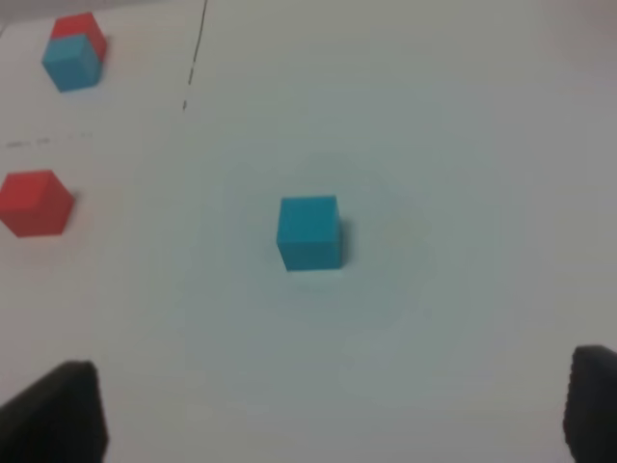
- the cyan block at (309, 224) grip opening: 0.043 meters
- the cyan block at (309, 224) camera distance: 0.408 meters
- the red block at (35, 202) camera range: 0.470 meters
